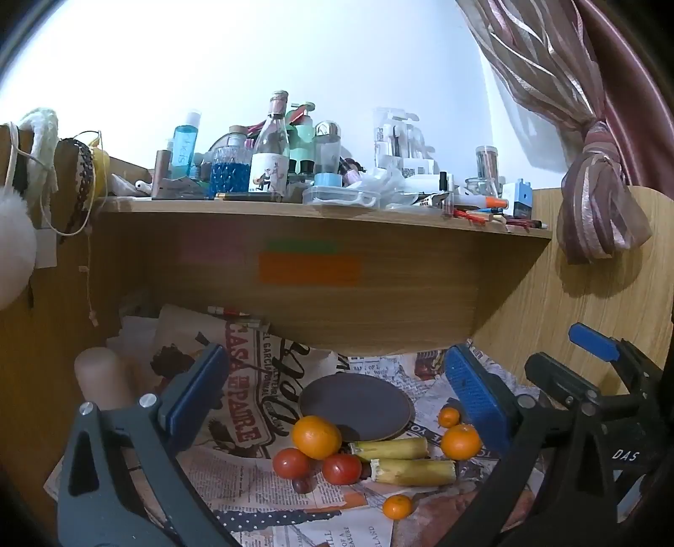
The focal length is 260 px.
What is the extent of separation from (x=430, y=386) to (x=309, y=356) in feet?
0.906

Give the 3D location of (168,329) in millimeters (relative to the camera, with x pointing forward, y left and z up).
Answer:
(362, 283, -97)

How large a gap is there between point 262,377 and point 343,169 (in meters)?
0.385

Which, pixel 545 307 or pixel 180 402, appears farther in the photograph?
pixel 545 307

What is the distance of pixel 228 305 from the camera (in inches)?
19.97

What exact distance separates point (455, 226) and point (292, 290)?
33.9 centimetres

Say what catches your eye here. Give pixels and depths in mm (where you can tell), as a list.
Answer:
- pale cylinder (101, 378)
- wooden shelf (319, 214): 293 mm
- dark grape (304, 484): 233 mm
- dark round plate (355, 406): 428 mm

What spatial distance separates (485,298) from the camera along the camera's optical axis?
562mm

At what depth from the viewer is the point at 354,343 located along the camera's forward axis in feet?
1.864

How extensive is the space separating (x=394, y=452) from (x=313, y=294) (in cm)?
34.5

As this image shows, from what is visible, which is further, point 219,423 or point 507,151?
point 507,151

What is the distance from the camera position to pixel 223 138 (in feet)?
1.410

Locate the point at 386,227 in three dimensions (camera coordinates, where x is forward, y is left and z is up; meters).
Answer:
(0.533, -0.105, 0.095)

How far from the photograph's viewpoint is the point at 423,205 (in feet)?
1.054

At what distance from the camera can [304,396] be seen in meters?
0.429

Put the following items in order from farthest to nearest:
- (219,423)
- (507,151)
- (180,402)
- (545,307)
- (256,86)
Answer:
(507,151) > (256,86) > (545,307) > (219,423) > (180,402)

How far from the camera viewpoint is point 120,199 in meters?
0.247

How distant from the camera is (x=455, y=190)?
1.367 ft
